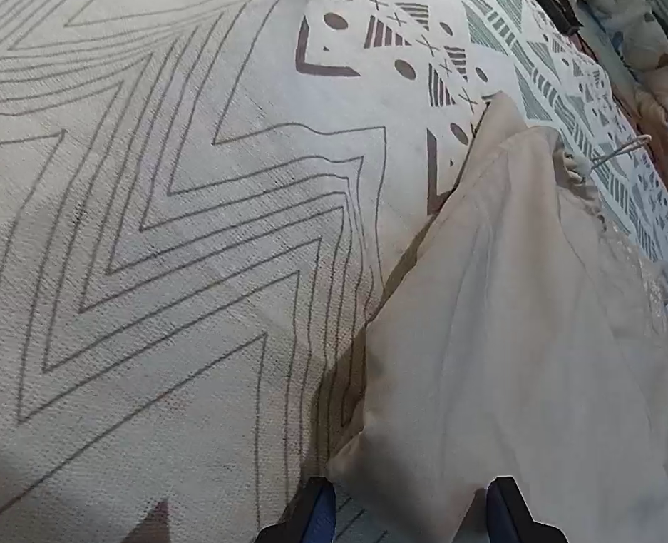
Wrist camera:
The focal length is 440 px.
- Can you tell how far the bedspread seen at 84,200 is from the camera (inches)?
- 3.5 in
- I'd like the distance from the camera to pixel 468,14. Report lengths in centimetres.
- 32.9 cm
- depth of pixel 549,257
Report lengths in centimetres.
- 19.7 cm
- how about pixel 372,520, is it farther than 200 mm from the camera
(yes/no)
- no
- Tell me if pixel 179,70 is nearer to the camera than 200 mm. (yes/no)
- yes
